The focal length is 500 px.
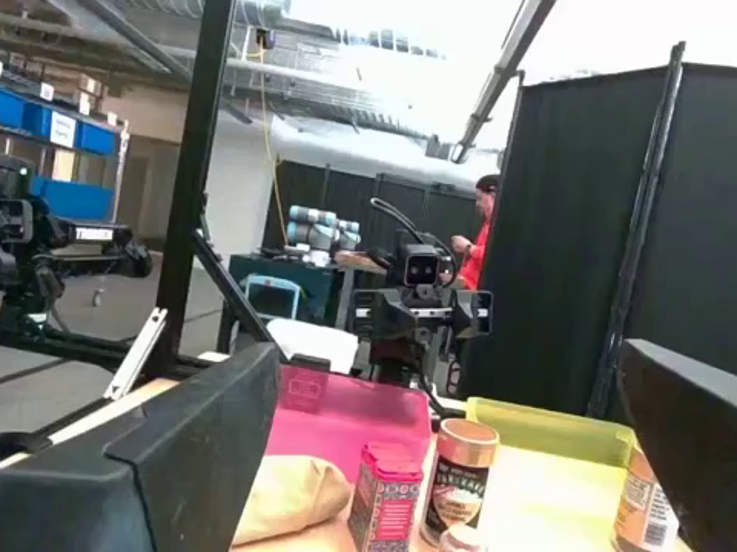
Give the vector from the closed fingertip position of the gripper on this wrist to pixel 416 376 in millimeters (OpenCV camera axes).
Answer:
(61, 142, 686)

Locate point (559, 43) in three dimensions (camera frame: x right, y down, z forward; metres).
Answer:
(1.374, -1.669, 3.483)

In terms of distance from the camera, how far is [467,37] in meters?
3.837

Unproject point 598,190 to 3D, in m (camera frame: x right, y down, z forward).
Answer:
(0.694, -0.257, 1.460)

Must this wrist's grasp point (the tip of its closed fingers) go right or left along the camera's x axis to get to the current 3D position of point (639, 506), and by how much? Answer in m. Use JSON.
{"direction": "right", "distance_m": 0.262}

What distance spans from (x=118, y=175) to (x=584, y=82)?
4.455 m

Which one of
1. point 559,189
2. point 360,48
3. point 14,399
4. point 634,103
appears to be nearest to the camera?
point 634,103

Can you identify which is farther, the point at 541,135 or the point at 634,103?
the point at 541,135

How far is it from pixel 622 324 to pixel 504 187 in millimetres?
665

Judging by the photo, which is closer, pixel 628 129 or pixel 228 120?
pixel 628 129

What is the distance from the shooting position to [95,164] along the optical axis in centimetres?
476.6

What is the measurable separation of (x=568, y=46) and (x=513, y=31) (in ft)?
1.432

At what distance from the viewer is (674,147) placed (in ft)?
4.278

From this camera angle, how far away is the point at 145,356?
2.422 ft

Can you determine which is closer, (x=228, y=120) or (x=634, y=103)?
(x=634, y=103)

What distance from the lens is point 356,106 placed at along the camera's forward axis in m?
4.788

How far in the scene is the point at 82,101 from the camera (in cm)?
475.3

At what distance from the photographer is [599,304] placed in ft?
4.622

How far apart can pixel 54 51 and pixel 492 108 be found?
4.264 meters

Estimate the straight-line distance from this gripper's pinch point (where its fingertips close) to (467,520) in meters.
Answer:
0.416

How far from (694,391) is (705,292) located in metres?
1.463

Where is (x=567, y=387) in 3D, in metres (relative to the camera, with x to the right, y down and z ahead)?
(0.594, 0.332, 1.447)

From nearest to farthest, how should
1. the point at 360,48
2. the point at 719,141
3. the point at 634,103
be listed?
1. the point at 719,141
2. the point at 634,103
3. the point at 360,48

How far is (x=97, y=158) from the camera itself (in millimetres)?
4770

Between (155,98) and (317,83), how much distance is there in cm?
164.6

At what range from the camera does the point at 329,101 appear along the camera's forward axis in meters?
4.818

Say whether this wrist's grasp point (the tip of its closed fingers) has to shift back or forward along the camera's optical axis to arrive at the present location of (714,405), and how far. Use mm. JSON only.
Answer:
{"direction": "back", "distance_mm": 34}
